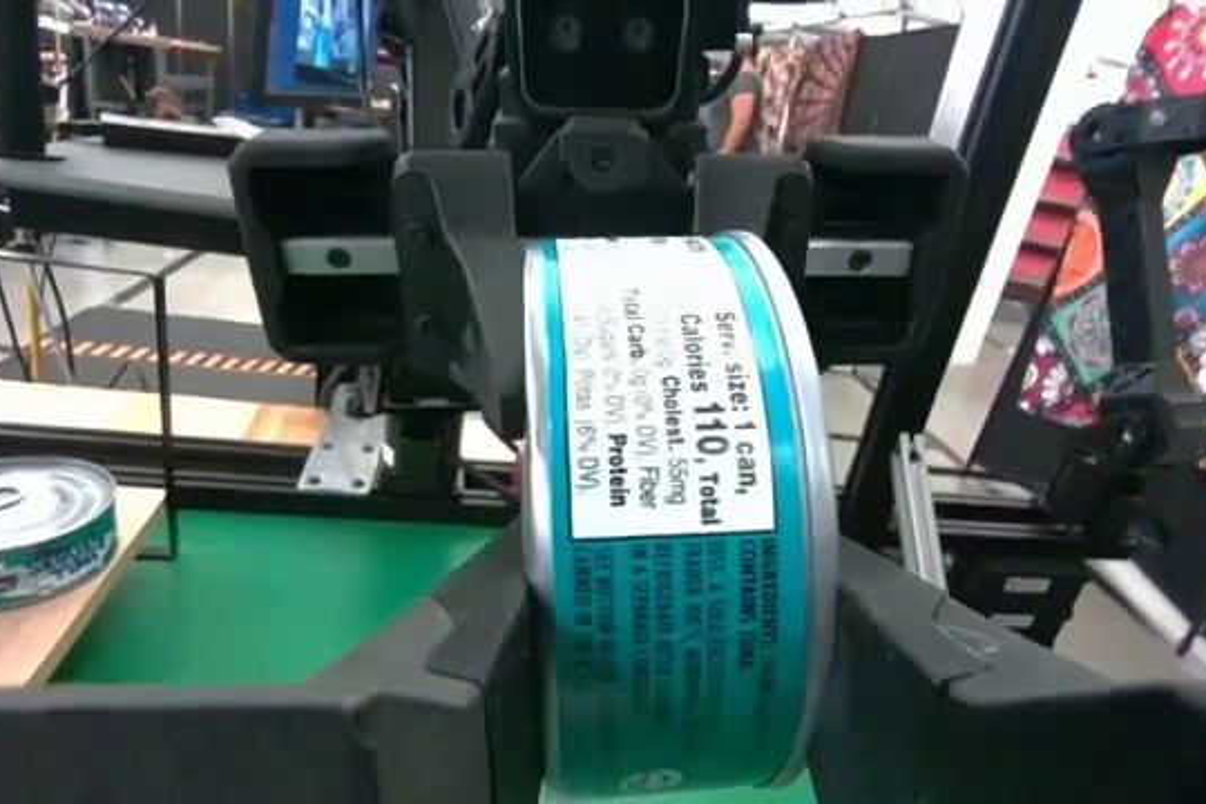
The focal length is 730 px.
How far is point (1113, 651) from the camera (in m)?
1.932
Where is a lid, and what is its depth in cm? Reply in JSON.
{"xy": [7, 503], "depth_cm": 34.5}
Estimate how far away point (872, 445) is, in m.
0.568
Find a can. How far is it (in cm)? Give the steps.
Location: (677, 479)
Edge pixels: (522, 521), (834, 502)
Size in the image = √((834 - 522)² + (521 - 502)²) = 313 px
Physical size ≈ 3.4 cm
Distance from the camera = focal length · physical size / size in the image = 730 · 3.4 / 313 = 7.9 cm
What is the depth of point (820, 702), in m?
0.080
